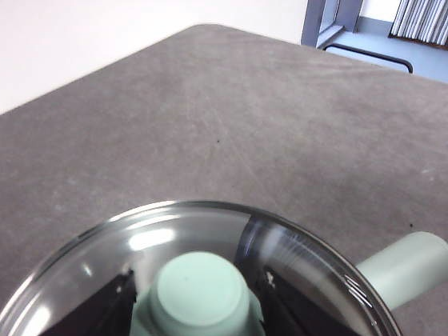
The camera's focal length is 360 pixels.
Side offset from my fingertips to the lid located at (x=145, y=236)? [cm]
Left 2.9 cm
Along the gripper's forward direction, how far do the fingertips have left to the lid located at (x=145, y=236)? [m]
Approx. 0.067 m
